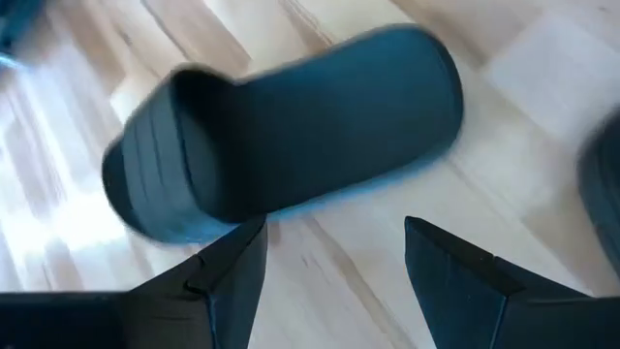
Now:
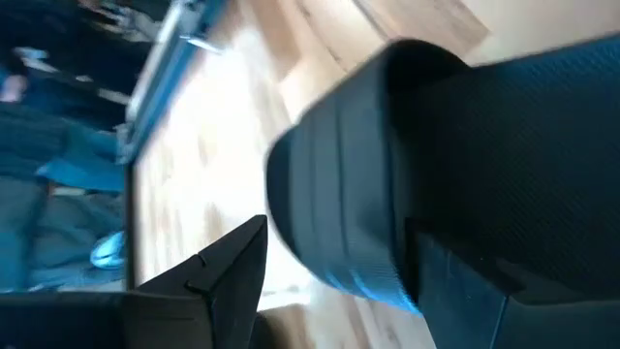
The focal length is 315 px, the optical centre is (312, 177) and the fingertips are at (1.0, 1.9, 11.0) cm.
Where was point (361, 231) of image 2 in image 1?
[179, 187]
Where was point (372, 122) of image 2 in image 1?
[172, 126]
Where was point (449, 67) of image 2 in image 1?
[219, 84]
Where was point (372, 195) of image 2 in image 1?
[177, 171]
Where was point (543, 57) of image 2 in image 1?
[274, 78]
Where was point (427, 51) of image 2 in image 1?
[200, 77]
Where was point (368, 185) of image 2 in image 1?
[174, 165]
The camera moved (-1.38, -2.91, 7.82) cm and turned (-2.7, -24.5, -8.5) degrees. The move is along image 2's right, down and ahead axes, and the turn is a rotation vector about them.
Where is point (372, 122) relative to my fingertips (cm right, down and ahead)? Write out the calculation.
In image 1: (172, 126)
Lens distortion: small
With the camera's turn undone = (172, 126) rotated by (2.7, 24.5, 8.5) degrees = (323, 106)
Parallax in x = 323 - 372 = -49 px
Pixels from centre = 323 - 312 = 11 px
Depth = (focal length * move right - pixels from centre * move ahead) / parallax = (315 * (-1.38) - 11 * 7.82) / (-49) = (-434.7 - 86.02) / (-49) = -520.72 / (-49) = 10.6 cm
Right of the camera = (x - centre x) * depth / focal length = (372 - 312) * 10.6 / 315 = 2.0 cm
Down from the camera = (y - centre y) * depth / focal length = (122 - 177) * 10.6 / 315 = -1.9 cm
Offset = (right, down, depth) - fingertips = (2.0, -1.9, 10.6) - (1.0, 1.9, 11.0) = (1.0, -3.8, -0.4) cm
Would closing now pinch that exact spot? no
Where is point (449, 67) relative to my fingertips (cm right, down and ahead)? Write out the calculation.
In image 1: (219, 84)
Lens distortion: small
With the camera's turn undone = (219, 84) rotated by (2.7, 24.5, 8.5) degrees = (372, 67)
Parallax in x = 372 - 449 = -77 px
Pixels from centre = 372 - 312 = 60 px
Depth = (focal length * move right - pixels from centre * move ahead) / parallax = (315 * (-1.38) - 60 * 7.82) / (-77) = (-434.7 - 469.2) / (-77) = -903.9 / (-77) = 11.7 cm
Right of the camera = (x - centre x) * depth / focal length = (449 - 312) * 11.7 / 315 = 5.1 cm
Down from the camera = (y - centre y) * depth / focal length = (67 - 177) * 11.7 / 315 = -4.1 cm
Offset = (right, down, depth) - fingertips = (5.1, -4.1, 11.7) - (1.0, 1.9, 11.0) = (4.1, -6.0, 0.7) cm
Would closing now pinch that exact spot? no
